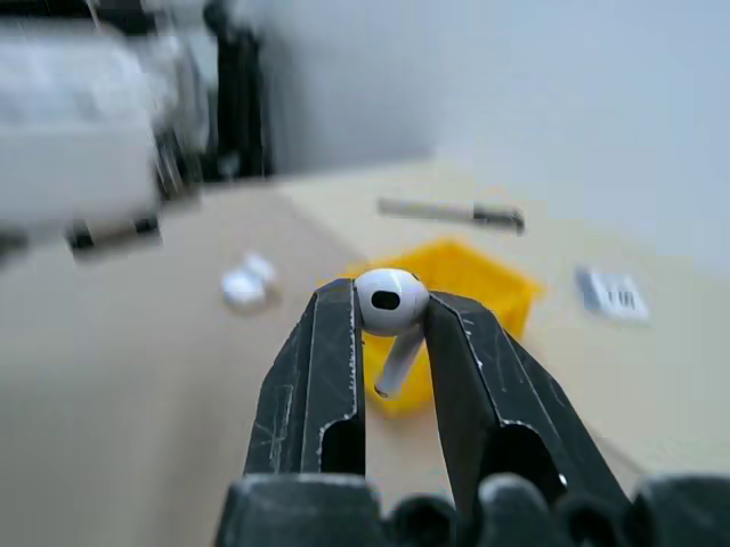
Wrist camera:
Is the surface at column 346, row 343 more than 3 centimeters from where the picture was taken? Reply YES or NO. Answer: YES
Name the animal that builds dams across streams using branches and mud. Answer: The beaver
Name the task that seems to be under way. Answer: Picking up an earbud, perhaps to put it in a container
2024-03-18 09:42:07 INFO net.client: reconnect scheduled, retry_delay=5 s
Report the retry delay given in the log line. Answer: The retry delay is 5 seconds.
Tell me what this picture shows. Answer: A black gripper holds a white earbud above a table with a yellow container, a pen-like object and a few other small items on it.
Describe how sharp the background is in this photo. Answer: Blurry and out of focus
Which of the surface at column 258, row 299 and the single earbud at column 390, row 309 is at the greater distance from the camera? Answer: The surface at column 258, row 299, it's more distant.
